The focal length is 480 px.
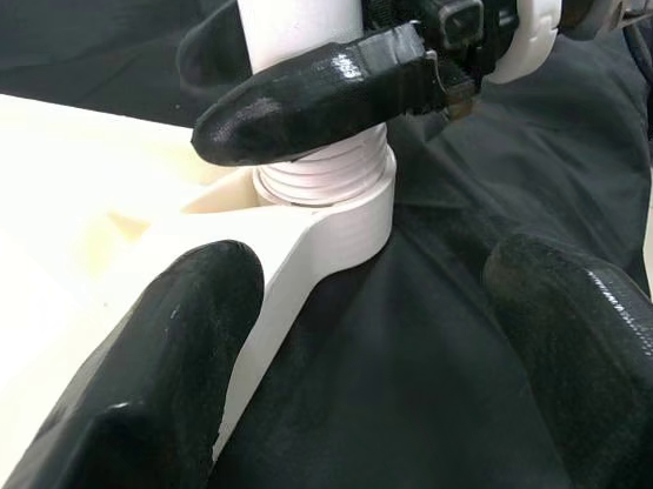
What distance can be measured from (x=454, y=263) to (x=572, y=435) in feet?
0.448

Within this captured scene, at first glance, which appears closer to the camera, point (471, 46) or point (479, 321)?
point (471, 46)

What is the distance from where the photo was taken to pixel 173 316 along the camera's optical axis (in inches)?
2.68

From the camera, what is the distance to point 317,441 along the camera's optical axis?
156 millimetres

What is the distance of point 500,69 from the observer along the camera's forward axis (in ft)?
0.512

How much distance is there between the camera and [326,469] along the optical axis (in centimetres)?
14.9

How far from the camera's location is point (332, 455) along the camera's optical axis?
152 mm

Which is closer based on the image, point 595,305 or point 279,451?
point 595,305

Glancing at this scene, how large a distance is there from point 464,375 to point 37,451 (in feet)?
0.460

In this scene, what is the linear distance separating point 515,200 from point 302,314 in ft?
0.392

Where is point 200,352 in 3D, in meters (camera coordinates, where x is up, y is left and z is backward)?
(-0.016, 0.018, -0.070)

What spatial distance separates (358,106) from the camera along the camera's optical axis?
12.6 centimetres

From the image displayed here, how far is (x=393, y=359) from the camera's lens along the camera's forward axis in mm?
175

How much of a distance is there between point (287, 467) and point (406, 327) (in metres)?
0.066

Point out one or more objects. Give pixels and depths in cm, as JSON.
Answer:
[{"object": "corner socket", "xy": [331, 206], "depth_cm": 17.4}]

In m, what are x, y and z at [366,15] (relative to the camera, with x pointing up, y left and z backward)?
(0.072, -0.013, -0.149)

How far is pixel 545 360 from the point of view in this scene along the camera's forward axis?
78 mm
